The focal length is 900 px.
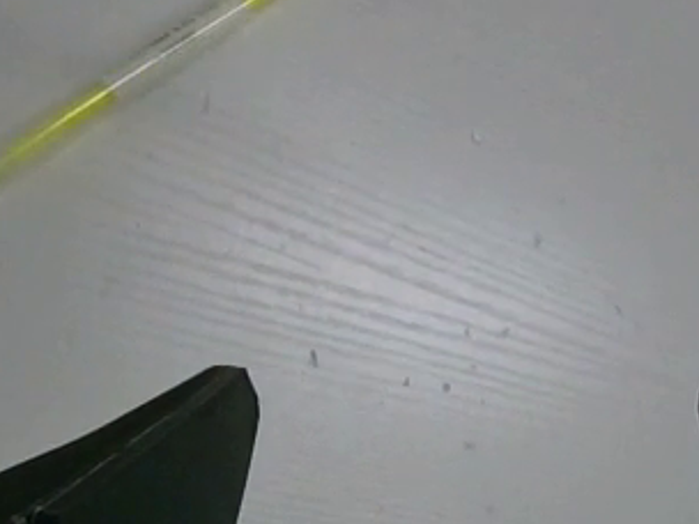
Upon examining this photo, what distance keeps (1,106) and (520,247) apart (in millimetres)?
157

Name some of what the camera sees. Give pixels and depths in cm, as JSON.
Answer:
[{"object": "yellow pen", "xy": [148, 70], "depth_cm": 26.5}]

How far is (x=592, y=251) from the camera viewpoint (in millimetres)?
307

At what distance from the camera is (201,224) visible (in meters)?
0.261

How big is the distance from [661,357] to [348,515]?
128 millimetres

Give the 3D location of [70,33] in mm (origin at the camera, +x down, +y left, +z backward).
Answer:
(-61, 74, -259)

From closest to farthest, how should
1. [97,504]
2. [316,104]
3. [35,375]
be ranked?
[97,504] → [35,375] → [316,104]

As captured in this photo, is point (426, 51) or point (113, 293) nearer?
point (113, 293)

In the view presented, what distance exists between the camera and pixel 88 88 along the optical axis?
258 mm

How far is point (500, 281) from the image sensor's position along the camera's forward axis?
29.2 cm

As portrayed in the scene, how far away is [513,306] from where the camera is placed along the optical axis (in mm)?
292

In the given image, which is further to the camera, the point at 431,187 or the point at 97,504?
the point at 431,187

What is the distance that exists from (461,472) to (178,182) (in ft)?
0.389

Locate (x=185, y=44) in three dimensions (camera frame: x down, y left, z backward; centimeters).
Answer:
(-6.2, 4.6, -27.0)

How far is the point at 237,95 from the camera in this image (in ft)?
0.895

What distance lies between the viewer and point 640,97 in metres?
0.330

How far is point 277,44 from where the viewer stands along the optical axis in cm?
28.0

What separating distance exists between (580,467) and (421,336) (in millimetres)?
71
